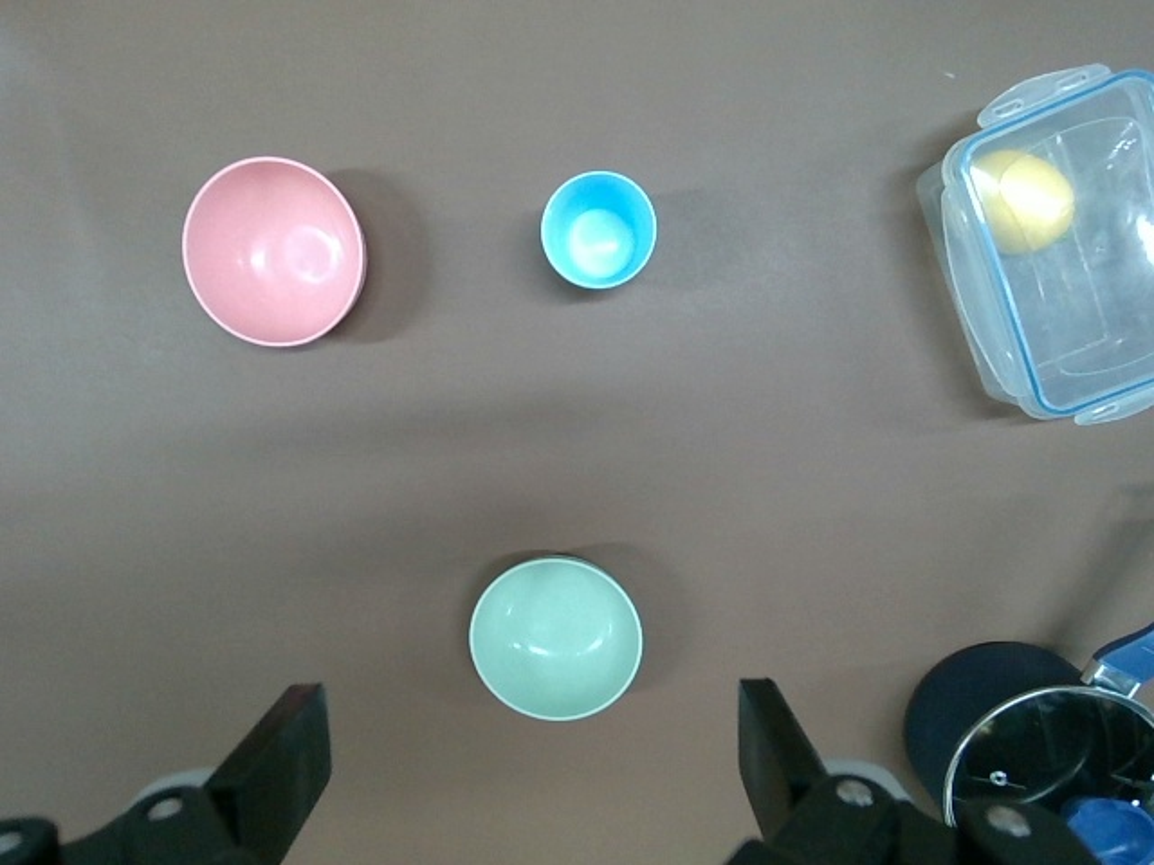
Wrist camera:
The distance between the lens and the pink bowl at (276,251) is 21.3 in.
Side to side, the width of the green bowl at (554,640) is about 5.5 in.
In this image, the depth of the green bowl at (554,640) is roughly 23.2 in.
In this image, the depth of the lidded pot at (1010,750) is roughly 20.1 in.
